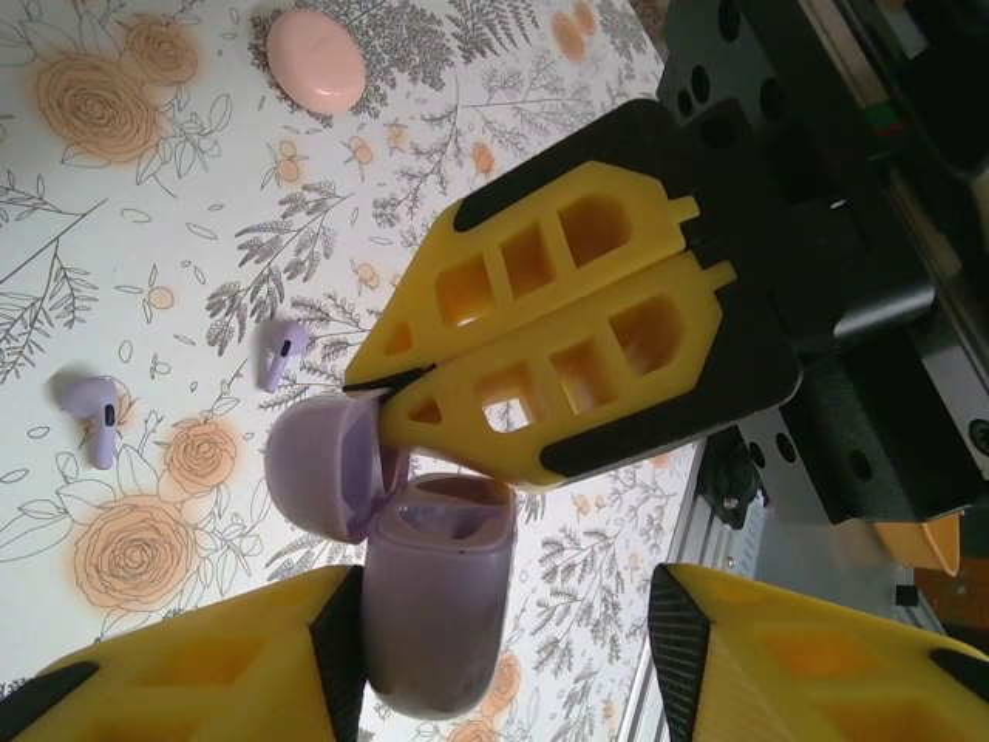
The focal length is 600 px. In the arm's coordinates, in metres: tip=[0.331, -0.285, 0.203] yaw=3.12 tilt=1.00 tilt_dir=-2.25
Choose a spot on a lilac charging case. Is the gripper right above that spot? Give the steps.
Lilac charging case: at (427, 603)
Where the gripper would land: (172, 567)
Offset right in the picture ≈ -0.020 m (measured in the arm's xy plane; from this camera angle, the point appears right of the landing spot)
Offset up in the picture ≈ 0.000 m
Picture right, in the arm's axes = (cos(yaw), sin(yaw)) = (cos(3.12), sin(3.12)) = (-1.000, 0.022)
Picture up, in the arm's axes = (-sin(yaw), cos(yaw)) = (-0.022, -1.000)
Move = offset right × picture right + offset up × picture up = -0.020 × (-1.000, 0.022) + 0.000 × (-0.022, -1.000) = (0.020, 0.000) m
New position = tip + move = (0.331, -0.285) + (0.020, 0.000) = (0.351, -0.285) m
Distance to move = √(0.020² + 0.000²) = 0.02000 m
Lined up (within 0.02 m)? 0.02000 ≥ 0.02, so no
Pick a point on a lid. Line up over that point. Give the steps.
Lid: at (331, 475)
Where the gripper would land: (172, 567)
Offset right in the picture ≈ -0.028 m (measured in the arm's xy plane; from this camera angle, the point appears right of the landing spot)
Offset up in the picture ≈ 0.017 m
Picture right, in the arm's axes = (cos(yaw), sin(yaw)) = (cos(3.12), sin(3.12)) = (-1.000, 0.022)
Picture up, in the arm's axes = (-sin(yaw), cos(yaw)) = (-0.022, -1.000)
Move = offset right × picture right + offset up × picture up = -0.028 × (-1.000, 0.022) + 0.017 × (-0.022, -1.000) = (0.028, -0.018) m
New position = tip + move = (0.331, -0.285) + (0.028, -0.018) = (0.359, -0.303) m
Distance to move = √(0.028² + (-0.018)²) = 0.033 m
Lined up before moving (within 0.02 m)? 0.033 ≥ 0.02, so no
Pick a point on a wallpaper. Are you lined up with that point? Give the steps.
Wallpaper: at (183, 209)
Where the gripper would land: (172, 567)
Offset right in the picture ≈ -0.015 m
Offset up in the picture ≈ 0.144 m
Picture right, in the arm's axes = (cos(yaw), sin(yaw)) = (cos(3.12), sin(3.12)) = (-1.000, 0.022)
Picture up, in the arm's axes = (-sin(yaw), cos(yaw)) = (-0.022, -1.000)
Move = offset right × picture right + offset up × picture up = -0.015 × (-1.000, 0.022) + 0.144 × (-0.022, -1.000) = (0.012, -0.144) m
New position = tip + move = (0.331, -0.285) + (0.012, -0.144) = (0.343, -0.429) m
Distance to move = √(0.012² + (-0.144)²) = 0.144 m
Lined up (within 0.02 m)? 0.144 ≥ 0.02, so no
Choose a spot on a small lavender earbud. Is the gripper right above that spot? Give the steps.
Small lavender earbud: at (87, 398)
Where the gripper would land: (172, 567)
Offset right in the picture ≈ -0.038 m
Offset up in the picture ≈ 0.058 m
Picture right, in the arm's axes = (cos(yaw), sin(yaw)) = (cos(3.12), sin(3.12)) = (-1.000, 0.022)
Picture up, in the arm's axes = (-sin(yaw), cos(yaw)) = (-0.022, -1.000)
Move = offset right × picture right + offset up × picture up = -0.038 × (-1.000, 0.022) + 0.058 × (-0.022, -1.000) = (0.037, -0.059) m
New position = tip + move = (0.331, -0.285) + (0.037, -0.059) = (0.368, -0.344) m
Distance to move = √(0.037² + (-0.059)²) = 0.070 m
Lined up (within 0.02 m)? 0.070 ≥ 0.02, so no
